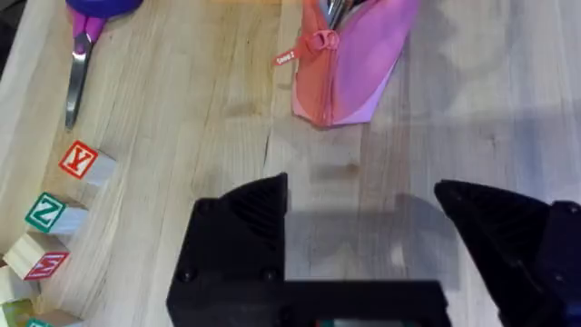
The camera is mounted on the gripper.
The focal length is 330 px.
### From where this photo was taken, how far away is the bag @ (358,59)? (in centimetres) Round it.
Close to 27 cm.

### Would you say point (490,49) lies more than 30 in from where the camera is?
Nope.

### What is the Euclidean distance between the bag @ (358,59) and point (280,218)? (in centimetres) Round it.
Straight line: 16 cm.

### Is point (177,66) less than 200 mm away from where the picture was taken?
Nope.

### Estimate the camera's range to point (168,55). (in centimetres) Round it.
Its depth is about 37 cm.

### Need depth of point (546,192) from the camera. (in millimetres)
287 mm, roughly.

